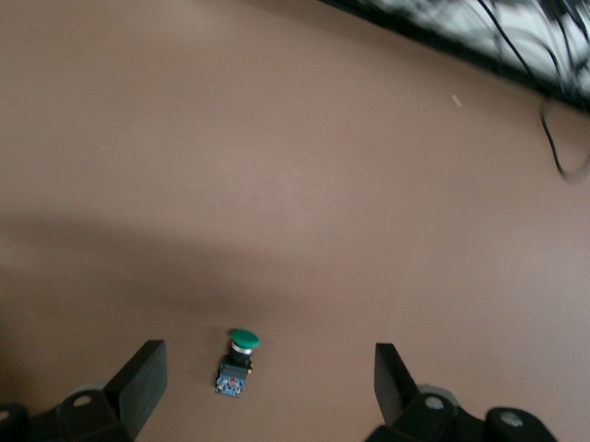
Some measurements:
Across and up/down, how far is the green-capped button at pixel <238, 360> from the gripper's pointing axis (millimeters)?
It's 63 millimeters left and 151 millimeters down in the gripper's frame.
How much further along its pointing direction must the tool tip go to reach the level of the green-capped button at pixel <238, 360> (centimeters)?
28 centimeters from the fingertips.
